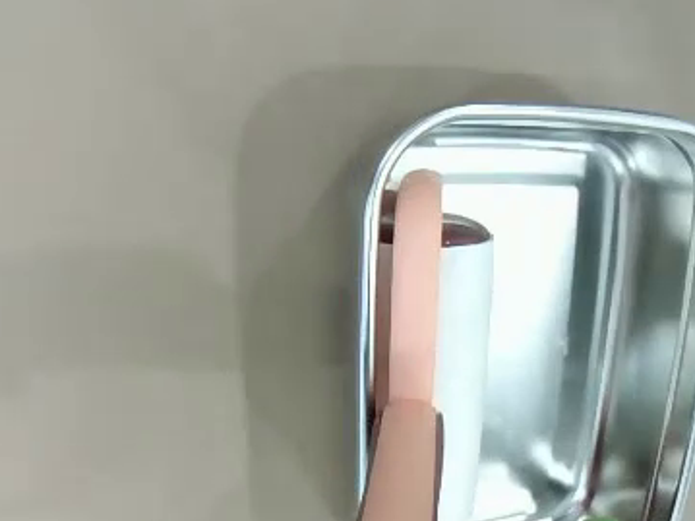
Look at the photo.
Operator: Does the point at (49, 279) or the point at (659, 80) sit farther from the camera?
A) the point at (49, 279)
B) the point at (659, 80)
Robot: B) the point at (659, 80)
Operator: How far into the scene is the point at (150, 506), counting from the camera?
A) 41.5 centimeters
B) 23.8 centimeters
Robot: B) 23.8 centimeters
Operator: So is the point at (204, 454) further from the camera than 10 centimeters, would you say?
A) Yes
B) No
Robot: A) Yes
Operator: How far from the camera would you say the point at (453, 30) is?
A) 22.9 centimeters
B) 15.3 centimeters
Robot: A) 22.9 centimeters
